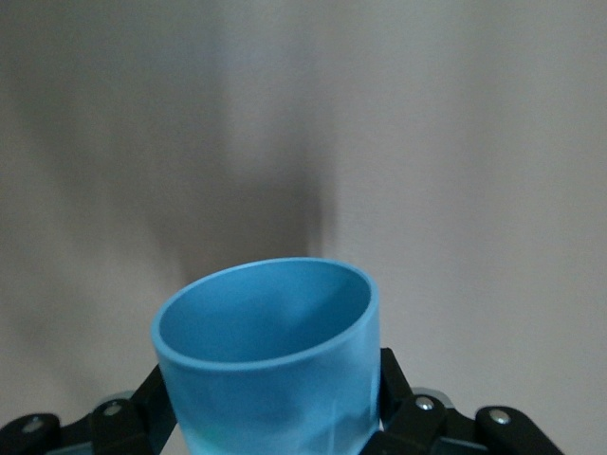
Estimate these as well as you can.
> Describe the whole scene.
A plain light-blue cup sits between the black fingers of a gripper, which have visible silver screws. Behind it is a plain, blurry greyish surface with soft shadows and lighter patches.
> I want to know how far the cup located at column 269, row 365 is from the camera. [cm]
Around 9.5 cm.
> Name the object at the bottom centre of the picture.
A blue cup.
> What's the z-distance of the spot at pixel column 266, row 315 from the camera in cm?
Around 16.0 cm.
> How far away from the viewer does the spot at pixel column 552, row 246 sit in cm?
Around 23.3 cm.
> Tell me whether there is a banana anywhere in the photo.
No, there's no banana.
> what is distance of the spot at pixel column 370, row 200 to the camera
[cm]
Around 21.2 cm.
